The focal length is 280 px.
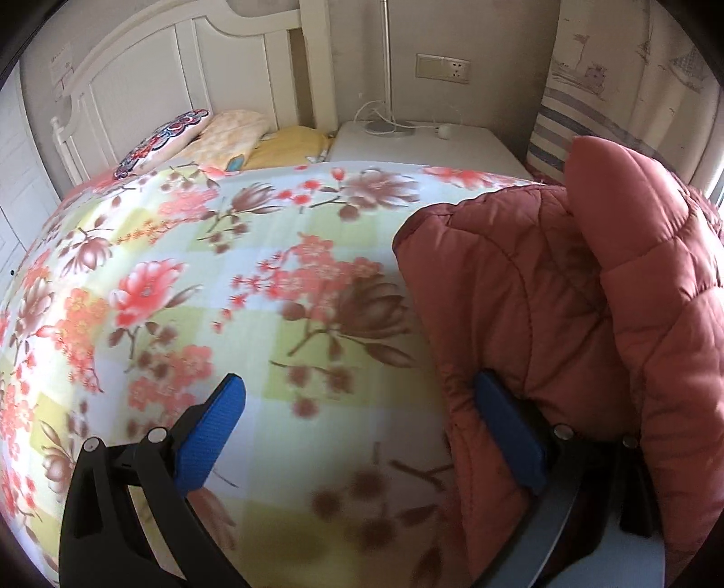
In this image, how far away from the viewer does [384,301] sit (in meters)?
0.17

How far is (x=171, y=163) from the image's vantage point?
0.28 metres

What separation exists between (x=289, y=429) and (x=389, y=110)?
0.91 meters

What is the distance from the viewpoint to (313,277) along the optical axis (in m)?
0.19

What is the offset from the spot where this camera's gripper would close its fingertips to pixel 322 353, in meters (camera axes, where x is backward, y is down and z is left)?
(-0.025, -0.003, 0.021)

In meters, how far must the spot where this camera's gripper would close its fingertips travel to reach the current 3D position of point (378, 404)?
0.02

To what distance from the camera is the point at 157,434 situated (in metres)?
0.06

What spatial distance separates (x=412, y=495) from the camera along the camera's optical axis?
10.7cm

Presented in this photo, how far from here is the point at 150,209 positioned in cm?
24.2

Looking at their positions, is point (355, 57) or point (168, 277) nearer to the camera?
point (168, 277)

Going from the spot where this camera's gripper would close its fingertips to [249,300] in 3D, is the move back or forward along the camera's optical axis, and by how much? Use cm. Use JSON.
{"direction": "forward", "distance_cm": 5.1}

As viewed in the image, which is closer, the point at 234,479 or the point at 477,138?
the point at 234,479

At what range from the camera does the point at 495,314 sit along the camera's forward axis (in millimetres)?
109

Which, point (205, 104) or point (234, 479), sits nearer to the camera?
point (234, 479)

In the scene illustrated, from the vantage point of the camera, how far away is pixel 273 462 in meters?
0.12

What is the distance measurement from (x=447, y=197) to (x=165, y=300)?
0.862 feet

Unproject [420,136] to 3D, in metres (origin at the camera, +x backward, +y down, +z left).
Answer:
(-0.704, -0.469, -0.177)

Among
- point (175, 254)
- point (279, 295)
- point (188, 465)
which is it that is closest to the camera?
point (188, 465)

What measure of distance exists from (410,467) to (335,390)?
0.06 m

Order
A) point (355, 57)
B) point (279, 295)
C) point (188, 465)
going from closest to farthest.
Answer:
1. point (188, 465)
2. point (279, 295)
3. point (355, 57)

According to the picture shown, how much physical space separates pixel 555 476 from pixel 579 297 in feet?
0.23

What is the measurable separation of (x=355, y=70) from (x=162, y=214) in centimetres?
79.6

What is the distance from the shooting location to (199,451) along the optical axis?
0.07 m

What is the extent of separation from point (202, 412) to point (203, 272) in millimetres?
153

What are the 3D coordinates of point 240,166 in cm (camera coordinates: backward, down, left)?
(-65.3, -35.8, 32.6)

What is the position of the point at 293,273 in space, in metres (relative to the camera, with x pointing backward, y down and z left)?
(-0.193, -0.017, 0.046)

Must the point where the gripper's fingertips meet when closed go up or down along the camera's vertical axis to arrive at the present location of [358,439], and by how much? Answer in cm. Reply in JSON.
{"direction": "down", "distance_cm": 3.5}
